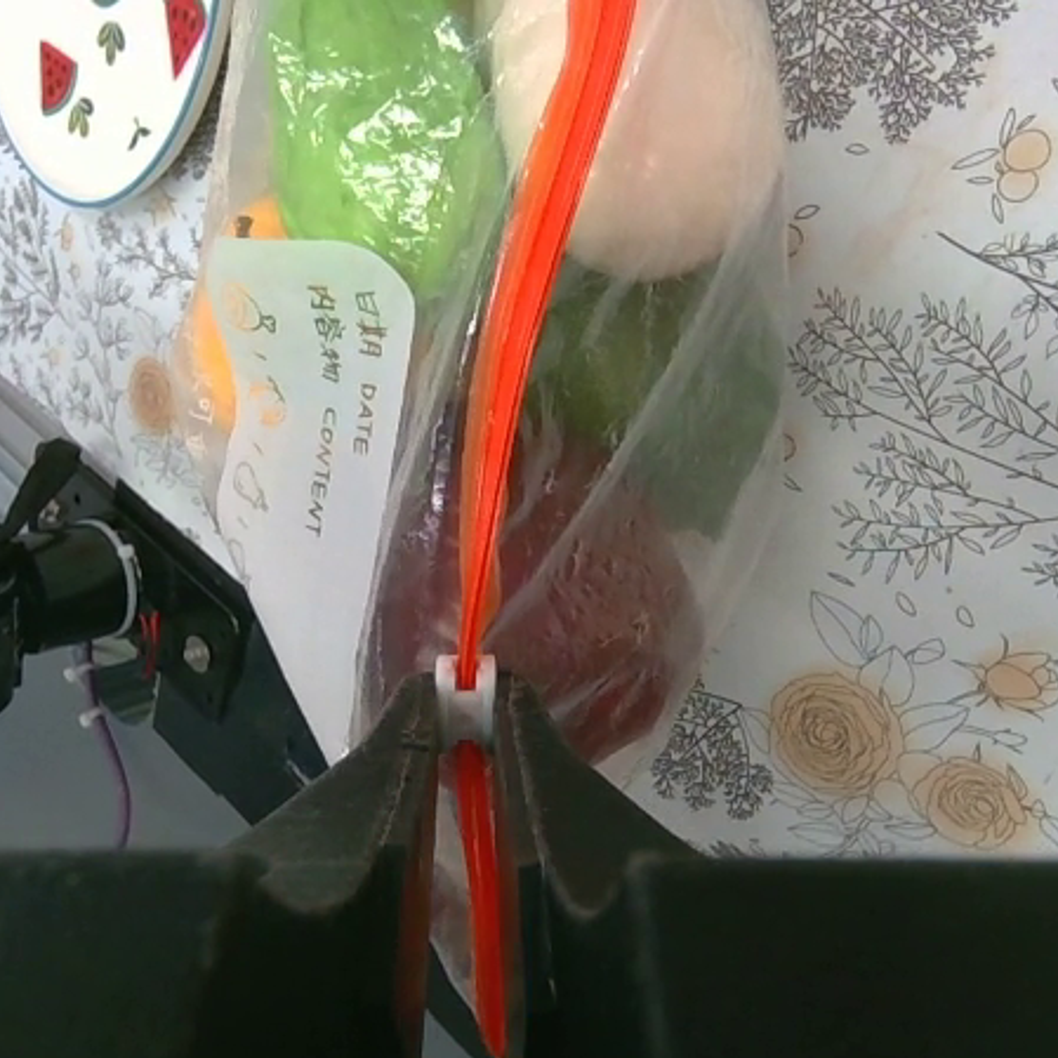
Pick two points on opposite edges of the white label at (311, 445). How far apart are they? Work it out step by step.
Physical size ≈ 9.0 cm
Endpoints: (311, 241), (311, 729)
Apparent size = 729 - 241 = 488 px
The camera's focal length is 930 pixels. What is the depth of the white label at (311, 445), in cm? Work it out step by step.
Depth = focal length × physical size / apparent size = 930 × 9.0 / 488 = 17.2 cm
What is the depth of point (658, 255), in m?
0.156
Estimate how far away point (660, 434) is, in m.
0.174
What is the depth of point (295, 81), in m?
0.164
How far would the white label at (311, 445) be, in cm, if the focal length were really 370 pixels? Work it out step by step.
Depth = focal length × physical size / apparent size = 370 × 9.0 / 488 = 6.8 cm
